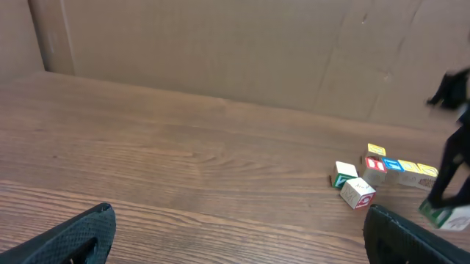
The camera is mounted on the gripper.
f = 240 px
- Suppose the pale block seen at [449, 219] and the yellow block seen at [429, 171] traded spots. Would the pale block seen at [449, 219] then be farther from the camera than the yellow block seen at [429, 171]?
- yes
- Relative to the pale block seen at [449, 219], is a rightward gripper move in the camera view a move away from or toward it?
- toward
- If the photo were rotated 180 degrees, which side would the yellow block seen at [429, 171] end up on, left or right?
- left
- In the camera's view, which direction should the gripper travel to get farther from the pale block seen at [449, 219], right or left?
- left
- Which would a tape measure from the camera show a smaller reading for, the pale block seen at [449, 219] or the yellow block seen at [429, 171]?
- the pale block
